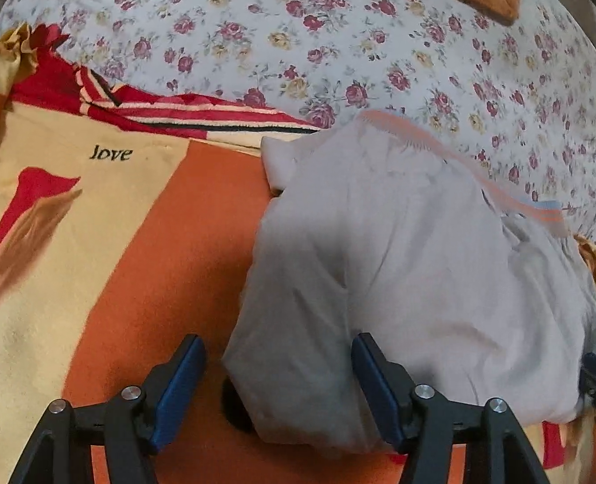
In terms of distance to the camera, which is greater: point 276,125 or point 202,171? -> point 276,125
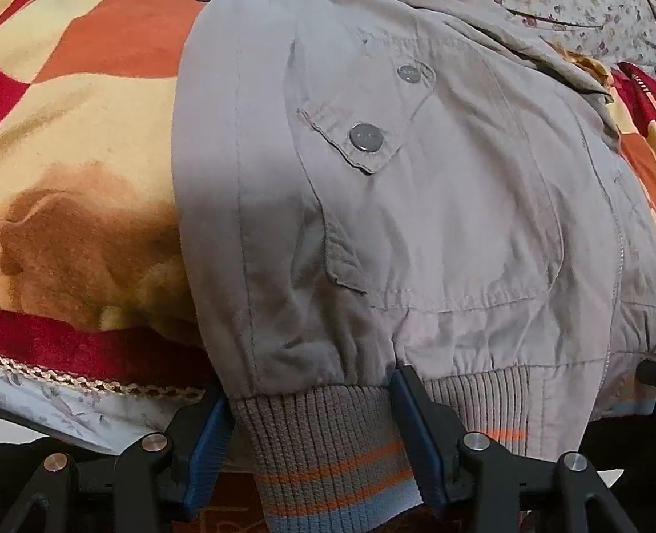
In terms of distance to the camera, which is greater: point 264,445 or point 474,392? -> point 474,392
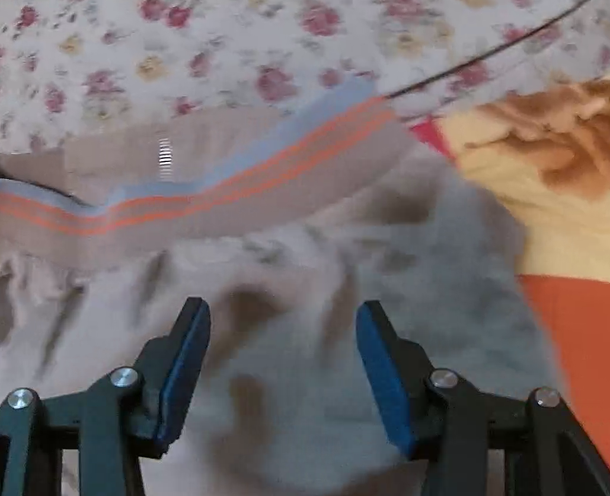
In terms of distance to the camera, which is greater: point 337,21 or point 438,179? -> point 337,21
